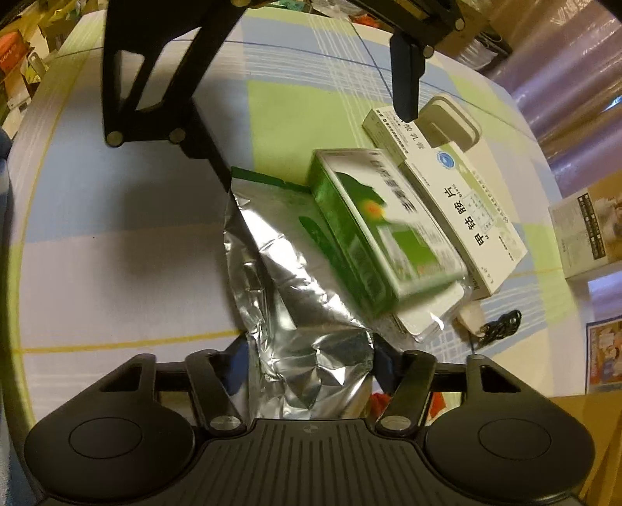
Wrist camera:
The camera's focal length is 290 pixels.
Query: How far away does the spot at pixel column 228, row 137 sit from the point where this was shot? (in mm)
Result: 190 millimeters
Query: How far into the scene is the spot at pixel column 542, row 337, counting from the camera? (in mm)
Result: 266 millimeters
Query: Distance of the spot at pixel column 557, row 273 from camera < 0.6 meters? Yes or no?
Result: Yes
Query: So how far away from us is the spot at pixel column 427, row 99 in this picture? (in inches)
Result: 12.1 inches
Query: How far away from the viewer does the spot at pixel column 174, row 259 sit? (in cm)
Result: 15.4 centimeters
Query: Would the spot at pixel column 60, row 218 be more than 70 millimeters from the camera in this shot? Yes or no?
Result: Yes
